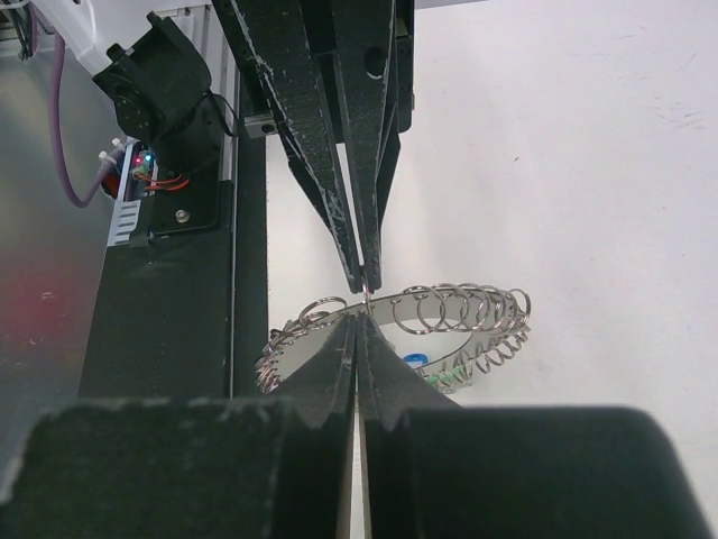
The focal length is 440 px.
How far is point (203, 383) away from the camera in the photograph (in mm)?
371

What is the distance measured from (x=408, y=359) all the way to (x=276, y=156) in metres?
0.279

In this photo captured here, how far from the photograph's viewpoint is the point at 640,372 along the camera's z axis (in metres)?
0.355

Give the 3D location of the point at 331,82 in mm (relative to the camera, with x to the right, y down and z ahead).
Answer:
(-10, -68, 154)

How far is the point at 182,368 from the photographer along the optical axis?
1.239 ft

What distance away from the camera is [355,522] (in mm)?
110

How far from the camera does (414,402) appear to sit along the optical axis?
0.258ft

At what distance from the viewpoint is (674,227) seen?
414 mm

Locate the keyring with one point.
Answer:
(294, 357)

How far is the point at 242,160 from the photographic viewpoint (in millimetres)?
501

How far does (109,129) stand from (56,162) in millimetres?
198

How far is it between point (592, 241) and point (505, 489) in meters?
0.440

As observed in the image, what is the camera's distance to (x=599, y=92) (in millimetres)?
505

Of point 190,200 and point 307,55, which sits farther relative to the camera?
point 190,200

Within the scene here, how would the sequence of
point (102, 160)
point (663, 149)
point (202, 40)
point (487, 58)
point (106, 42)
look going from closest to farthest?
point (106, 42) < point (663, 149) < point (102, 160) < point (487, 58) < point (202, 40)

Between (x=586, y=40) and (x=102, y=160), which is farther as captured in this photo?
(x=586, y=40)

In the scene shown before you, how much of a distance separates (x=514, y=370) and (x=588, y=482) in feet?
1.169

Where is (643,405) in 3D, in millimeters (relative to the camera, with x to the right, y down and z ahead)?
(224, 103, 343)
